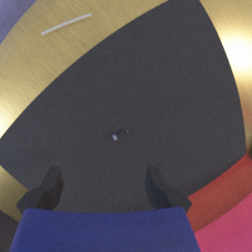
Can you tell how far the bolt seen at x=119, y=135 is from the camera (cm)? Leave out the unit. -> 20.0
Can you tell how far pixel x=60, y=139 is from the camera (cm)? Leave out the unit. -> 19.8
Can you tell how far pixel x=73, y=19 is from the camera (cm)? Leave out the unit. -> 13.5
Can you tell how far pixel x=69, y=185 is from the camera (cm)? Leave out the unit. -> 23.8
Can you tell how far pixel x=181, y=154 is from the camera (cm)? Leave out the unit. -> 23.9
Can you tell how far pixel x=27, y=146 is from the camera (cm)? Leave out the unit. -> 19.5
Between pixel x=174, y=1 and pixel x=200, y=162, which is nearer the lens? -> pixel x=174, y=1
